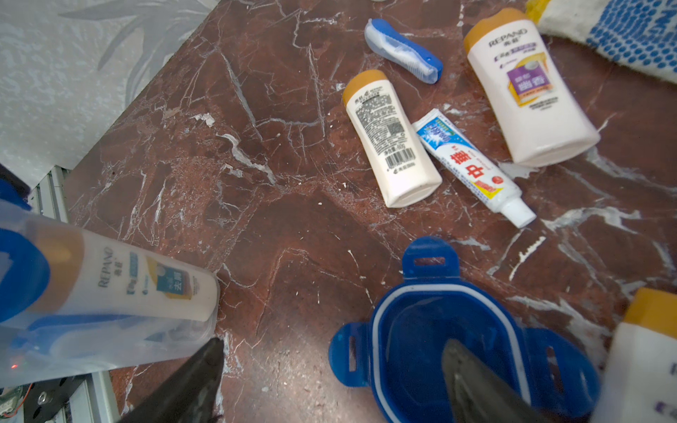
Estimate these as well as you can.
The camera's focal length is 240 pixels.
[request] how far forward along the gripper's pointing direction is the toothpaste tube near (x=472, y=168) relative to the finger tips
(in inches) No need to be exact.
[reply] 3 in
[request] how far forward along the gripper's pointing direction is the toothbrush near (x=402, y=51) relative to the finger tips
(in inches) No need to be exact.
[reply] 8 in
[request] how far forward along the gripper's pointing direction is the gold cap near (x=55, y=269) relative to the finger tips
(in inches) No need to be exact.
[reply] 1 in
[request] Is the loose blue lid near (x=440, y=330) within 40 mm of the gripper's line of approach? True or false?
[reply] false
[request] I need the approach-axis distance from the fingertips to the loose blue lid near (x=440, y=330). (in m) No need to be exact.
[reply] 0.04 m
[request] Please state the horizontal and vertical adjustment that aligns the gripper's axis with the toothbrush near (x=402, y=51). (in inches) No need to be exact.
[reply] right by 2 in / up by 4 in
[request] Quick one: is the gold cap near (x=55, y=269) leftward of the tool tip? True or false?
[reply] true
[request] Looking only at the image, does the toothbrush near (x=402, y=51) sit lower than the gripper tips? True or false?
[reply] false
